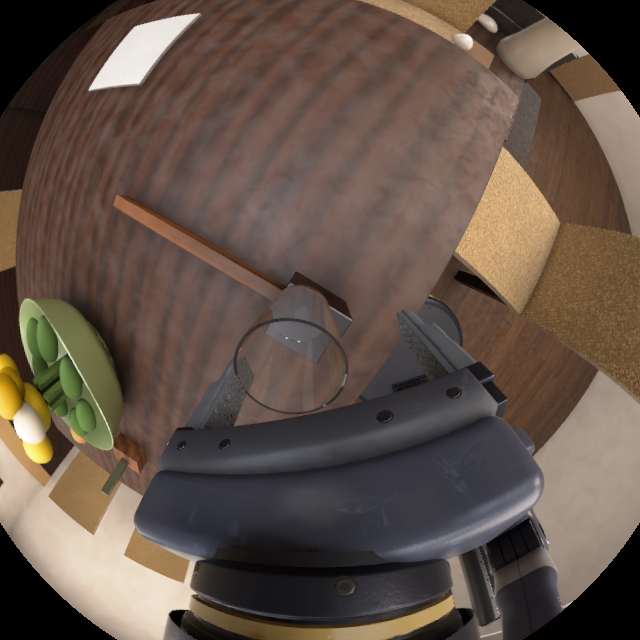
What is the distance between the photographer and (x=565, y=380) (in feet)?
4.605

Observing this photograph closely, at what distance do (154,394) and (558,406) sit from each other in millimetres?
3637

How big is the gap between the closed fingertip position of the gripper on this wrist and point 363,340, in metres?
0.189

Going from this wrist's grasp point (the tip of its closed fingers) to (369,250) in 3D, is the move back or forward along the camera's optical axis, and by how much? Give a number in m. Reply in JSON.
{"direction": "forward", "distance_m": 0.130}

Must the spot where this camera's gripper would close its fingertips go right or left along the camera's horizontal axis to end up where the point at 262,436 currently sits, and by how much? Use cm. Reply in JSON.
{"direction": "left", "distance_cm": 1.8}

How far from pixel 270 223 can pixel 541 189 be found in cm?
176.6

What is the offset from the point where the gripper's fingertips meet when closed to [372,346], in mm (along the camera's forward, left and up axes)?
(181, -79, -21)

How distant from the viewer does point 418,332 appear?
0.114m

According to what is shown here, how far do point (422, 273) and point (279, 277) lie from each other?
0.651ft

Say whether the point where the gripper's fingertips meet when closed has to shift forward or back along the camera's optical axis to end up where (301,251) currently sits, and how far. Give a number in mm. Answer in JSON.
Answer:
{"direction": "forward", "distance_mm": 131}

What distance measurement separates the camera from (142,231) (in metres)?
0.265

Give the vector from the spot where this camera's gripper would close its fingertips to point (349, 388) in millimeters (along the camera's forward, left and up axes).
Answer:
(210, -49, -94)

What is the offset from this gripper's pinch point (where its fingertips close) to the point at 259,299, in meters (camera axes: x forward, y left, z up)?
(0.154, 0.084, 0.047)

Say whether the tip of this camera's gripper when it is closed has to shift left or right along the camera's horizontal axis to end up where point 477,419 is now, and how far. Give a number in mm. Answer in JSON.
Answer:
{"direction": "right", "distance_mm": 40}

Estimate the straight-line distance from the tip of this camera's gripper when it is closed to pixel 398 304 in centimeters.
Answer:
19.7

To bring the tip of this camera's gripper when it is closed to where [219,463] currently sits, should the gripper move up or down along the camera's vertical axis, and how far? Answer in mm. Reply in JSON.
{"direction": "down", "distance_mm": 24}

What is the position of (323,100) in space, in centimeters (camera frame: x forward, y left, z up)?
(20.5, -0.5, 29.4)

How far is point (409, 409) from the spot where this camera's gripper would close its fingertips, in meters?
0.103

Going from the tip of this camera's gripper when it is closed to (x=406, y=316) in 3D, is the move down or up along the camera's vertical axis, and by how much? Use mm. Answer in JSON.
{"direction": "up", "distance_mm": 21}

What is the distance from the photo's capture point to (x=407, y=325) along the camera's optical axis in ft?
0.411
